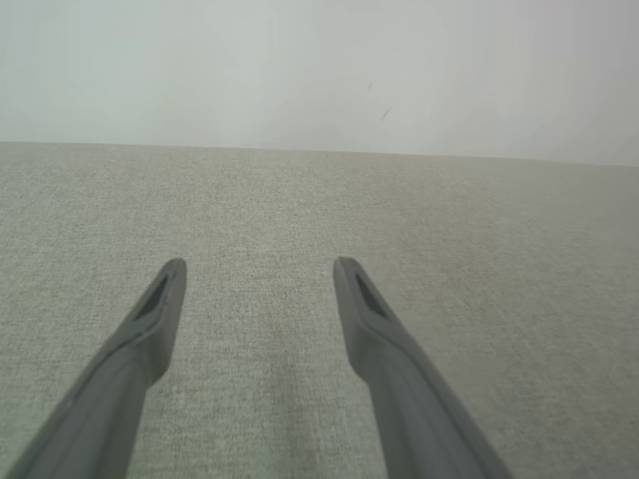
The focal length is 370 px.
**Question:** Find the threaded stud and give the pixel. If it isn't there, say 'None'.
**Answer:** None

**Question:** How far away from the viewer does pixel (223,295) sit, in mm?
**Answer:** ~176 mm

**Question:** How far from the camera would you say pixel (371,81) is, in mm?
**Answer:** ~534 mm

